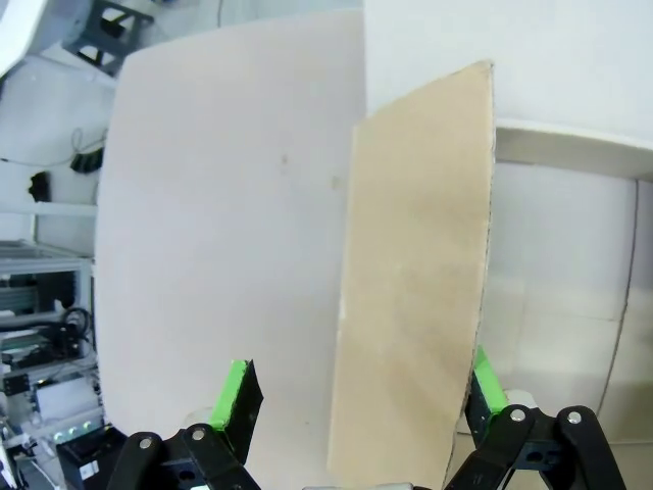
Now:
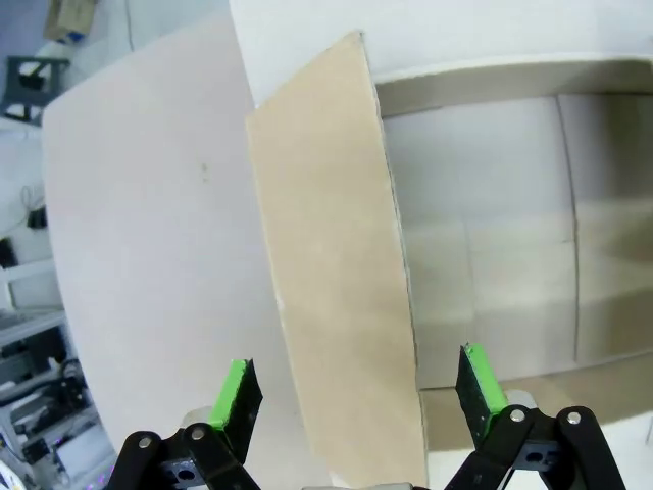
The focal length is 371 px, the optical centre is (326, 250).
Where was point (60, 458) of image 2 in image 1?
[38, 399]
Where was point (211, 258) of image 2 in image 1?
[267, 250]
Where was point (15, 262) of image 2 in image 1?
[49, 198]
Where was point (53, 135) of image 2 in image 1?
[129, 85]
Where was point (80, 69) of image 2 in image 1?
[162, 30]
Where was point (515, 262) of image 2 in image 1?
[562, 330]
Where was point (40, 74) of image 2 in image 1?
[121, 23]
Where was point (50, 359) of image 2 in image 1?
[56, 302]
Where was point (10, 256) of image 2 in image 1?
[45, 191]
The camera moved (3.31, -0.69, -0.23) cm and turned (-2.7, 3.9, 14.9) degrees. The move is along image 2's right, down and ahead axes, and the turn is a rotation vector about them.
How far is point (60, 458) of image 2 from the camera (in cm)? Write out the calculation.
In image 1: (38, 399)
Lens distortion: too large to triangulate
Depth by eye ≈ 137.8 cm
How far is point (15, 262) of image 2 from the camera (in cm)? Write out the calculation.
In image 1: (49, 198)
Lens distortion: too large to triangulate
Depth by eye ≈ 195.8 cm
